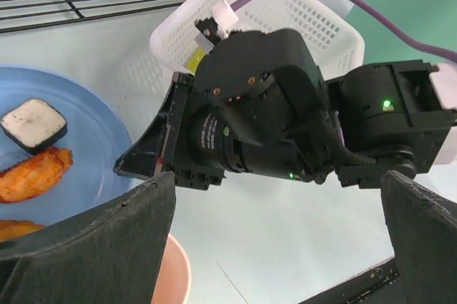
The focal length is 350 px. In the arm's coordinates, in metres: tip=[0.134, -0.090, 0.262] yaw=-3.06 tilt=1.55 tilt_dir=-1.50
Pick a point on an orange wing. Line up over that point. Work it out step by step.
Orange wing: pixel (24, 181)
Where the gripper would land: (167, 288)
Gap right in the image ≈ -0.132 m
Gap up in the image ≈ 0.083 m
Image right, in the arm's axes = (cos(yaw), sin(yaw)) = (cos(-3.06), sin(-3.06)) = (-0.997, -0.082)
Image up, in the arm's axes = (-sin(yaw), cos(yaw)) = (0.082, -0.997)
Move = gap right · image right + gap up · image up = -0.132 · (-0.997, -0.082) + 0.083 · (0.082, -0.997) = (0.138, -0.072) m
Target = tip + move = (0.134, -0.090) + (0.138, -0.072) = (0.272, -0.162) m
Distance to move = √(0.138² + (-0.072)²) = 0.156 m
Lined up before moving (within 0.02 m)? 0.156 ≥ 0.02, so no
